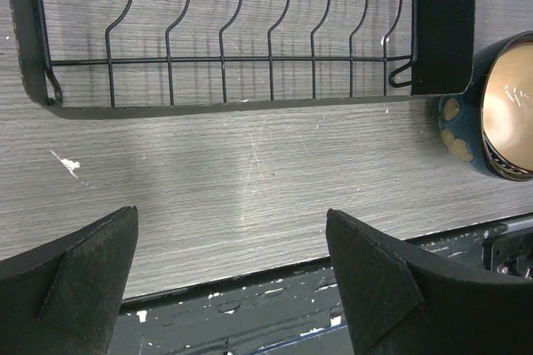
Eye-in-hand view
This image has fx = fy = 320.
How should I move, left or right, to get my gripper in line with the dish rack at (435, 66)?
Right
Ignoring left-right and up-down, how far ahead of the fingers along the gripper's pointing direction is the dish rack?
15.2 cm
